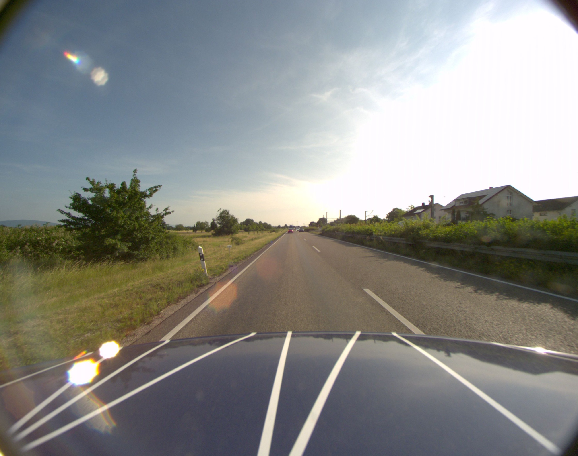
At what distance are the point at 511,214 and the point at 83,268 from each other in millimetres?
68208

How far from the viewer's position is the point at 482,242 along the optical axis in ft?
22.1

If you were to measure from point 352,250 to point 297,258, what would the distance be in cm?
484

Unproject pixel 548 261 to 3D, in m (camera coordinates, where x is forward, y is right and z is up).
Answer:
(5.15, 6.55, -0.80)

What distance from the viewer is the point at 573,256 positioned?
469 centimetres

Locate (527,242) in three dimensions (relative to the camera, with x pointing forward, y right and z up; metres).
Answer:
(5.52, 6.47, -0.32)

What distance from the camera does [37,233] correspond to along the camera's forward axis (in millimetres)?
16338

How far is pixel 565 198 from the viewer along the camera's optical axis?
45.7 m

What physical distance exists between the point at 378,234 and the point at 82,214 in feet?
63.0

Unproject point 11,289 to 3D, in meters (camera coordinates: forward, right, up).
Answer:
(7.34, -10.08, -2.13)

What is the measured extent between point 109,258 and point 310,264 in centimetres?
1186

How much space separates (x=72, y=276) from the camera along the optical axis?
30.3 ft

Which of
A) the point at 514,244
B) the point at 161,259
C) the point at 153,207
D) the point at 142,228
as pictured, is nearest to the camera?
the point at 514,244

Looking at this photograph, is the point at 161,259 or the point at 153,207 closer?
the point at 153,207

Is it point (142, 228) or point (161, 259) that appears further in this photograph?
point (161, 259)

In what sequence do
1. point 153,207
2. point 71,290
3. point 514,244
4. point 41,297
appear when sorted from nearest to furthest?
point 514,244 < point 41,297 < point 71,290 < point 153,207

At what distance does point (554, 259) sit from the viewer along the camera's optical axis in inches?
197

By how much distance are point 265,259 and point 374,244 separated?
844cm

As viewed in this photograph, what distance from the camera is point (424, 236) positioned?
10.0 meters

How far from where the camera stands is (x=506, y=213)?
144 ft

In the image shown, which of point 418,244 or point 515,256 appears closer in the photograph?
point 515,256

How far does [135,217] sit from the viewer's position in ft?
43.8

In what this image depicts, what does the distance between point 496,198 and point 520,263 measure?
54399mm
